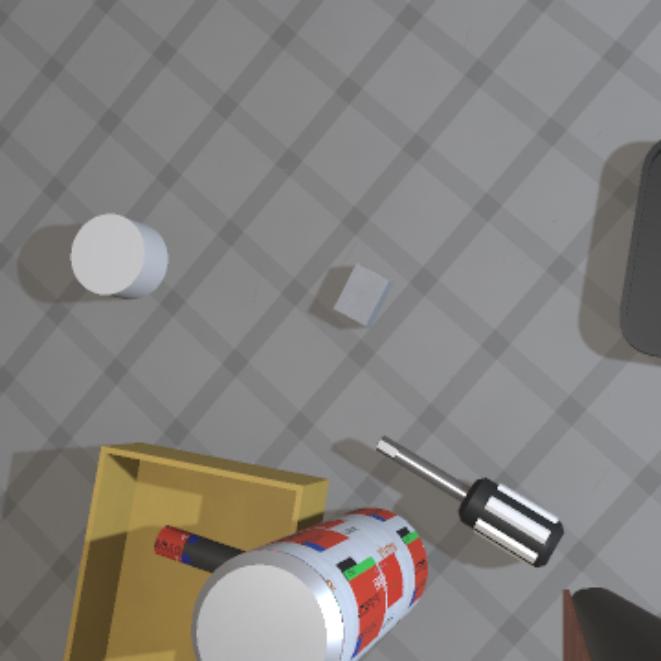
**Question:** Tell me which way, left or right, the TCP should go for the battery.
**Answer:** left

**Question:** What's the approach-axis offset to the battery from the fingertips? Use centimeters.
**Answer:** 27.7

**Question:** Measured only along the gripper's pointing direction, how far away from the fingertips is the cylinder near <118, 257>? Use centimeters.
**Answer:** 31.8

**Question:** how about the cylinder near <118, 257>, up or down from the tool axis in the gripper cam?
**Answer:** up

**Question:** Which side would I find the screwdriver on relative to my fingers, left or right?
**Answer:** right

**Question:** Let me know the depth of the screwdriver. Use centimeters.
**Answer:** 40.0

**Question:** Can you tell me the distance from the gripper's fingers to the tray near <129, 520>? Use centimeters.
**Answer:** 34.3

